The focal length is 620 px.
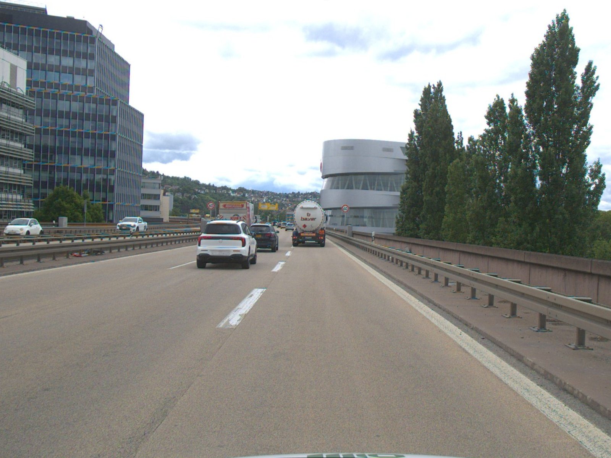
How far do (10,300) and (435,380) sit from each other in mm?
9543

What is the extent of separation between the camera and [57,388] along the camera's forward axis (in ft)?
19.1

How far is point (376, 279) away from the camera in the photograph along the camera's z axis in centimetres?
1847

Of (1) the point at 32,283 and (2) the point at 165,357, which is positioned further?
(1) the point at 32,283

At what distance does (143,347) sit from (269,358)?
1.66 metres

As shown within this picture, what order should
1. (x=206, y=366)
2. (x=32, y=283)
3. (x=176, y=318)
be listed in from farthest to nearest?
(x=32, y=283), (x=176, y=318), (x=206, y=366)

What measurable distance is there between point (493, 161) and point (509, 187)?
34.6 feet

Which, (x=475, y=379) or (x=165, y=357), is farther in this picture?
(x=165, y=357)

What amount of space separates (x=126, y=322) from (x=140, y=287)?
543 centimetres

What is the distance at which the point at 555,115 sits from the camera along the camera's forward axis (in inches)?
1547

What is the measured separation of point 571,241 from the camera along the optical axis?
39.0 metres

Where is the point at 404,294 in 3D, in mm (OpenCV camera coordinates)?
(2319, 1458, 14296)

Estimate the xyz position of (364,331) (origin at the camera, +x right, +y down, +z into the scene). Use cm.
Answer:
(88, 145, 916)

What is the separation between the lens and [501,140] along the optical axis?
50.7 meters

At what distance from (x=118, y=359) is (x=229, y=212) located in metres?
48.2

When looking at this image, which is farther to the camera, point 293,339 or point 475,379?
point 293,339

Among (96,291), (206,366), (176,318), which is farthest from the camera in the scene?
(96,291)

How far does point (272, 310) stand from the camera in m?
11.4

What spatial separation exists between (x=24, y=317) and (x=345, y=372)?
618cm

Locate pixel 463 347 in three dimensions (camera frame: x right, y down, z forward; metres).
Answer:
(2.08, 1.49, 8.07)

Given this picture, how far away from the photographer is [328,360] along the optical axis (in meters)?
7.21

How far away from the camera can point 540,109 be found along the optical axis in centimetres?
3997

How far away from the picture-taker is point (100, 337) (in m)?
8.49
